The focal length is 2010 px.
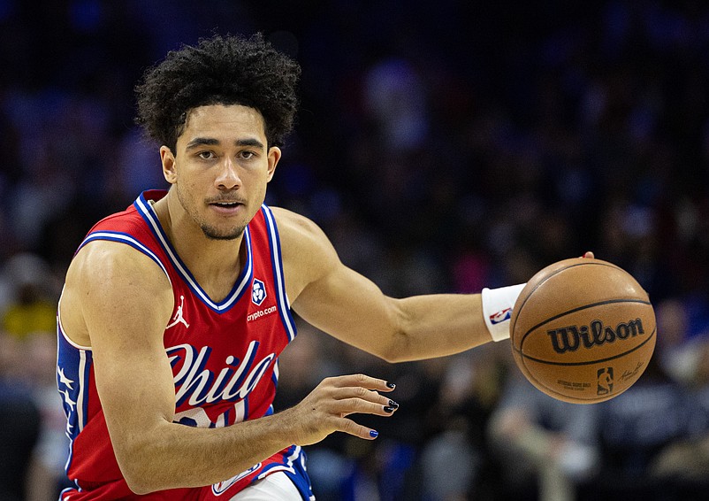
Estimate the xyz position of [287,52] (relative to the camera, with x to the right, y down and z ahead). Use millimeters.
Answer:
(-762, -2255, 22922)

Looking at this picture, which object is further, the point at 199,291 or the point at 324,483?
the point at 324,483

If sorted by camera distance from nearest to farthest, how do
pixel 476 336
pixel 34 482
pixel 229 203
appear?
pixel 229 203 → pixel 476 336 → pixel 34 482

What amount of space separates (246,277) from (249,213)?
500mm

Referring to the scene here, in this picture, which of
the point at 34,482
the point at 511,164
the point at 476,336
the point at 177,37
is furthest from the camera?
the point at 177,37

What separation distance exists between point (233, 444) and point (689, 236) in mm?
11738

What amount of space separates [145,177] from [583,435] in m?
6.94

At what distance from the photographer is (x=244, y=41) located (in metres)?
7.76

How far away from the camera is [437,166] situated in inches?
806

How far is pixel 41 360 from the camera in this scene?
15.1 metres

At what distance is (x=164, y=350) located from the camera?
661cm

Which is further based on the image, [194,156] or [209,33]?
[209,33]

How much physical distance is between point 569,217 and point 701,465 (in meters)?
5.41

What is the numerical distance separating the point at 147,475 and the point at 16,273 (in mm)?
11655

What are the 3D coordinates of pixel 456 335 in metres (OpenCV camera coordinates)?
(0.43, 0.36, 8.41)

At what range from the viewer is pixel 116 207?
1861 centimetres

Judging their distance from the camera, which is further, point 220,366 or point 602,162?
point 602,162

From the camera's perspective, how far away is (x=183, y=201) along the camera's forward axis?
708cm

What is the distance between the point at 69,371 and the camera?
286 inches

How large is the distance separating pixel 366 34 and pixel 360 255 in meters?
4.95

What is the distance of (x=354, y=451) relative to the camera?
14742mm

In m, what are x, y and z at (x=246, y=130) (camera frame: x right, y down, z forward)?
(-0.38, -0.42, 7.06)

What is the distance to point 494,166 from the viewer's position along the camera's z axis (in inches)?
797
